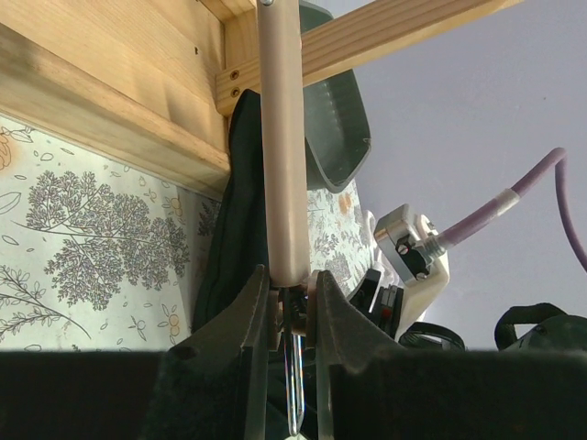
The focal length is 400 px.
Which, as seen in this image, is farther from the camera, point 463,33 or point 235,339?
point 463,33

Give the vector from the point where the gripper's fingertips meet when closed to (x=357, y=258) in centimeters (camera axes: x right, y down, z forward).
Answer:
(11.9, 5.0, 58.6)

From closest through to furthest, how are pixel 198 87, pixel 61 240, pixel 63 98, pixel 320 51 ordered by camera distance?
1. pixel 63 98
2. pixel 61 240
3. pixel 320 51
4. pixel 198 87

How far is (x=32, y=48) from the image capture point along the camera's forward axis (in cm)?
19.1

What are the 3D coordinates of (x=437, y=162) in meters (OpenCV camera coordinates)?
(0.301, -0.120, 0.821)

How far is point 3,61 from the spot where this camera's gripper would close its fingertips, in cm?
16.8

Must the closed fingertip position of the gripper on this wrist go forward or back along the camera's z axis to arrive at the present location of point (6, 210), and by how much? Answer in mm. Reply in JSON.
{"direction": "forward", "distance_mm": 64}

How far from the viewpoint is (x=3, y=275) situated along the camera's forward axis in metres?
0.205

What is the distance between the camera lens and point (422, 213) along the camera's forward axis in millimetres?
836

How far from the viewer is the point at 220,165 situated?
1.024ft

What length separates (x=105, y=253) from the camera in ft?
0.860

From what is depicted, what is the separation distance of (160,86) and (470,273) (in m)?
0.696

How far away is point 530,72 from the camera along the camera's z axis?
744mm

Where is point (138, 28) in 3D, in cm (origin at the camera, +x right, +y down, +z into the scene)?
(-12.8, -15.9, 33.0)

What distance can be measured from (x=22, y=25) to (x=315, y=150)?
46.4 centimetres

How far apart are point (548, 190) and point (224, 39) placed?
646mm

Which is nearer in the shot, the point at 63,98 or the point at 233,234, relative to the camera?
the point at 63,98

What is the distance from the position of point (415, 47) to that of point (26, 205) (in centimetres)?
82.8

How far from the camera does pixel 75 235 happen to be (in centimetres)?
24.6

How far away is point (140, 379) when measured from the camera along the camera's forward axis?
0.033 m

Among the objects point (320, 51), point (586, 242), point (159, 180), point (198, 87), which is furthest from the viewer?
point (586, 242)

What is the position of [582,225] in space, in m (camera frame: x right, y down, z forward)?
(0.533, 0.011, 0.709)

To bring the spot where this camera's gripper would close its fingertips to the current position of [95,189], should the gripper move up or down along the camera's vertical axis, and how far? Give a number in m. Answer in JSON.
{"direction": "up", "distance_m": 0.042}

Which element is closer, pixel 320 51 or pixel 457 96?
pixel 320 51

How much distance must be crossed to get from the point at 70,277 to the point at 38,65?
118 mm

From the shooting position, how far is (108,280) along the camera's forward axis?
0.851 ft

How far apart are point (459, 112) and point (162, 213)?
0.693m
